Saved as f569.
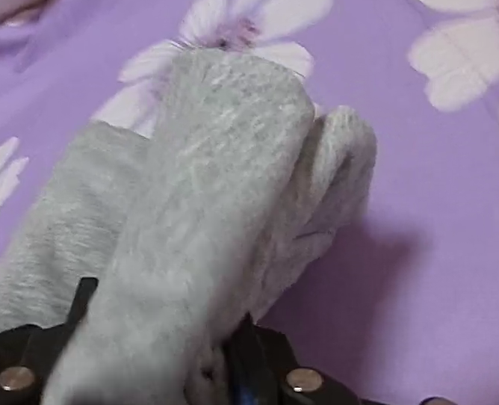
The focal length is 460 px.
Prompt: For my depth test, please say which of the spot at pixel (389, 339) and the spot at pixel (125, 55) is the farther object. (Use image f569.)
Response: The spot at pixel (125, 55)

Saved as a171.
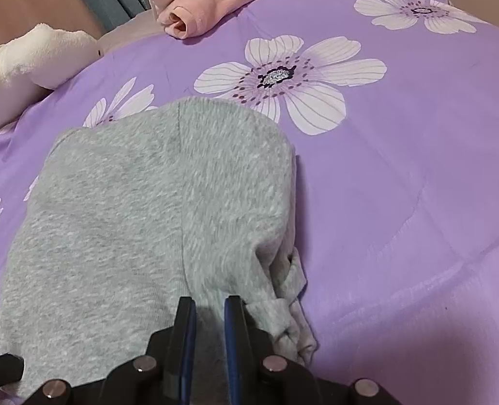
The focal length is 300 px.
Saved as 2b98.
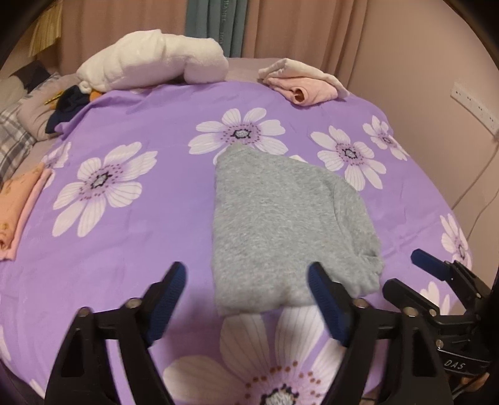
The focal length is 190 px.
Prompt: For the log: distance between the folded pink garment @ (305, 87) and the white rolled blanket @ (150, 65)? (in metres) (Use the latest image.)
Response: 0.464 metres

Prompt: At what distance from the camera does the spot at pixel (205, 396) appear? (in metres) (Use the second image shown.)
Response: 0.099 metres

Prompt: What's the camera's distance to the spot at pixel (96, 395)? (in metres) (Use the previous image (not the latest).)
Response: 0.058 metres

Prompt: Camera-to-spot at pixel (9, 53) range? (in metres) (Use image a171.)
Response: 0.416 metres

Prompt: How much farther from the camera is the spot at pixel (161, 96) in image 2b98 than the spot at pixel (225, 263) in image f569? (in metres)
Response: 0.363 metres

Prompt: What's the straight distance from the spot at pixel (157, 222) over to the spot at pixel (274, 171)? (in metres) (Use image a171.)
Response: 0.071 metres

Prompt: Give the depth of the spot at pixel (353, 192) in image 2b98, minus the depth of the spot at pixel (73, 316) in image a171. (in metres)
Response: 0.159 metres

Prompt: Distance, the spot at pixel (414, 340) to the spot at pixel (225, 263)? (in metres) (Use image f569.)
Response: 0.097 metres

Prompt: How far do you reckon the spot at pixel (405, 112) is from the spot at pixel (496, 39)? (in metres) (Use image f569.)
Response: 0.082 metres

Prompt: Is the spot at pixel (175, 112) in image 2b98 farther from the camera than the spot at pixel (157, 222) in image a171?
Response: Yes

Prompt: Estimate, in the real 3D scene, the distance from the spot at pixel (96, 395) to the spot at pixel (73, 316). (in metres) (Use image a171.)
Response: 0.078 metres

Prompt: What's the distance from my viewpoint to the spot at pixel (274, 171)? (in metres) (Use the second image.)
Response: 0.149 metres

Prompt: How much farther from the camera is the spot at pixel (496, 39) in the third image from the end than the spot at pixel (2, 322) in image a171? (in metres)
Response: 0.103 metres

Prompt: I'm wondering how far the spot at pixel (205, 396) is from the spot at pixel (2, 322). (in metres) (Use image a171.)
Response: 0.153 metres

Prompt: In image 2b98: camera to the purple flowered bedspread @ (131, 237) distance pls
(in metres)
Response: 0.239 metres

